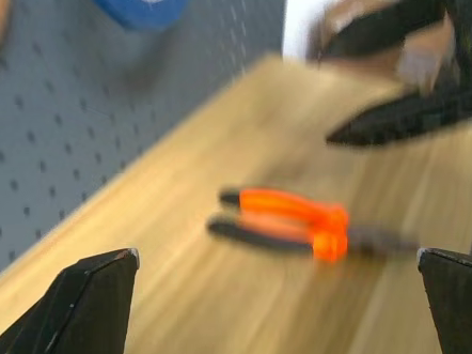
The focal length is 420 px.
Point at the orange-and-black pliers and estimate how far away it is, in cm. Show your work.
Position in the image: (274, 219)
Edges: (239, 212), (416, 249)
Apparent size = √((416 - 239)² + (249 - 212)²) = 181 px
True size ≈ 13.7 cm
Depth = focal length × true size / apparent size = 420 × 13.7 / 181 = 31.8 cm
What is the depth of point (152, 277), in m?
0.29
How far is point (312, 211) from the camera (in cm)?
32.9
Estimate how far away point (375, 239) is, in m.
0.31
